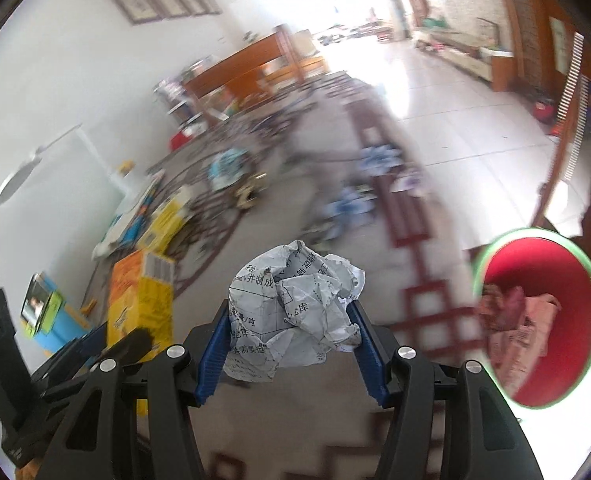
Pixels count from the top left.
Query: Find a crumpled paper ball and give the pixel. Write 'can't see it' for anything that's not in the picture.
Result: x=296, y=307
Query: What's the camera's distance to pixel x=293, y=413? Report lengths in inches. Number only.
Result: 6.5
